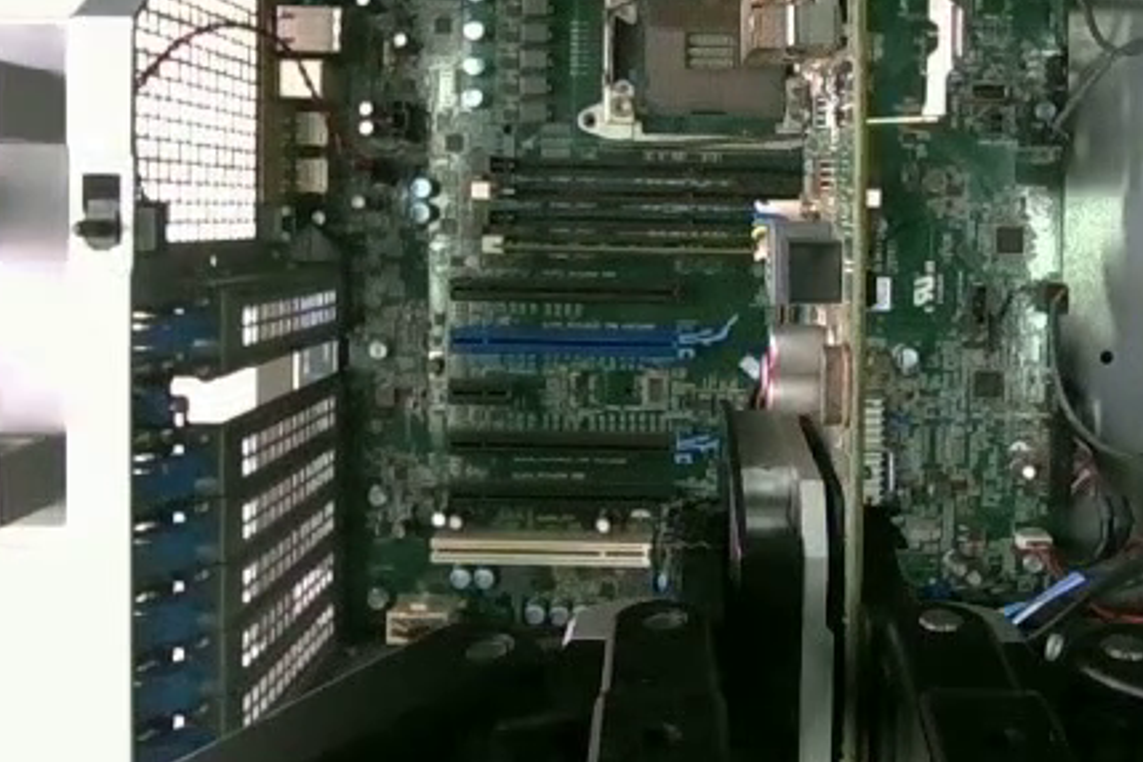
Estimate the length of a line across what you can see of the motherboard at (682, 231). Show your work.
Physical size ≈ 29.2 cm
Endpoints: (326, 231), (1059, 231)
Apparent size = 1059 − 326 = 733 px
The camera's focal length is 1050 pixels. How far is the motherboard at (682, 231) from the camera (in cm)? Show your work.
Distance = focal length × physical size / apparent size = 1050 × 29.2 / 733 = 41.8 cm
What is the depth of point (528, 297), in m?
0.408
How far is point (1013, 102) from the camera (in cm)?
41.7
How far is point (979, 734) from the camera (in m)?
0.085
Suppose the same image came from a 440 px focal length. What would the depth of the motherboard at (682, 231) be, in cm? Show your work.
Distance = focal length × physical size / apparent size = 440 × 29.2 / 733 = 17.5 cm
